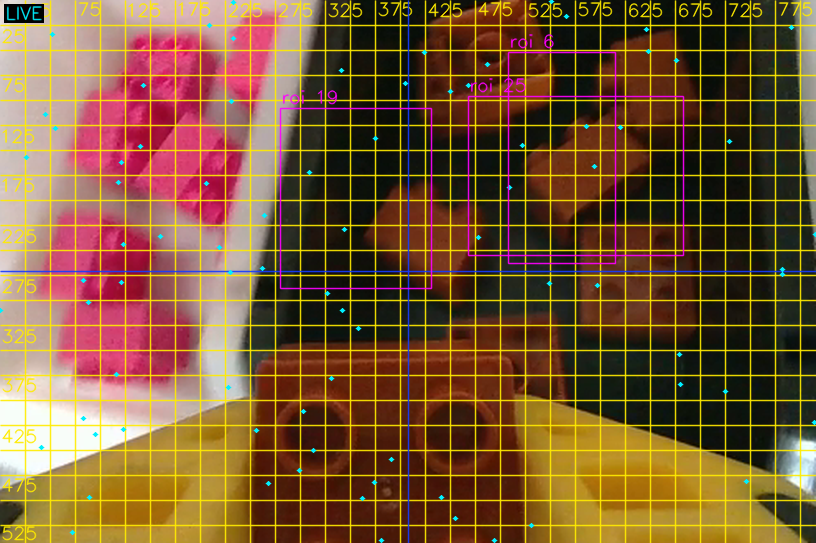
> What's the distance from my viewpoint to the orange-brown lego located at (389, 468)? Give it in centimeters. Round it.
The orange-brown lego located at (389, 468) sits about 8 cm away.
